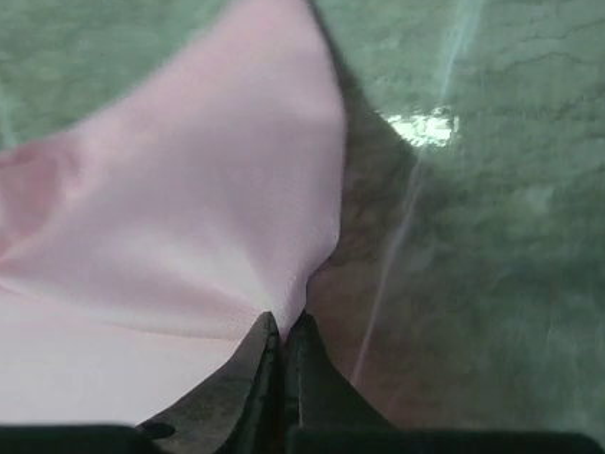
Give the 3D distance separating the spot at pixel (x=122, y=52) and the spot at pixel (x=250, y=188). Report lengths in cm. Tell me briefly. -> Around 7.6 cm, point to point.
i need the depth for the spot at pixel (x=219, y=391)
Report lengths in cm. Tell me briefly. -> It's about 9.1 cm away.
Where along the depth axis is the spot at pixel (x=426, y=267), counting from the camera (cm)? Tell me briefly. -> It's about 17.8 cm away.
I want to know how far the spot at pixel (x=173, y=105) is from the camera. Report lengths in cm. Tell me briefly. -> Somewhere near 20.7 cm.
